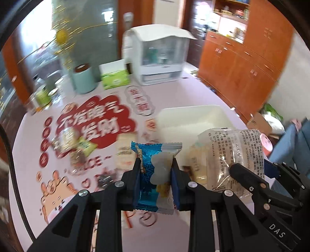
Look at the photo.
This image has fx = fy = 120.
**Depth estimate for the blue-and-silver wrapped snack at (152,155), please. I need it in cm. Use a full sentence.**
From where the picture was taken, the blue-and-silver wrapped snack at (152,155) is about 10.4 cm away.

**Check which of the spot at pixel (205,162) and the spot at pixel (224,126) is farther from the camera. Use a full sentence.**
Comparing the spot at pixel (205,162) with the spot at pixel (224,126), the object at greater depth is the spot at pixel (224,126).

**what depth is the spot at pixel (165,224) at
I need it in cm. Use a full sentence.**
The spot at pixel (165,224) is at a depth of 21.9 cm.

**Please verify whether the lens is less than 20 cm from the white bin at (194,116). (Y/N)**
N

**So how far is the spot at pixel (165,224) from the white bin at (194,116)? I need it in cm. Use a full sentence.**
Measured in 3D, the distance from the spot at pixel (165,224) to the white bin at (194,116) is 34.2 cm.

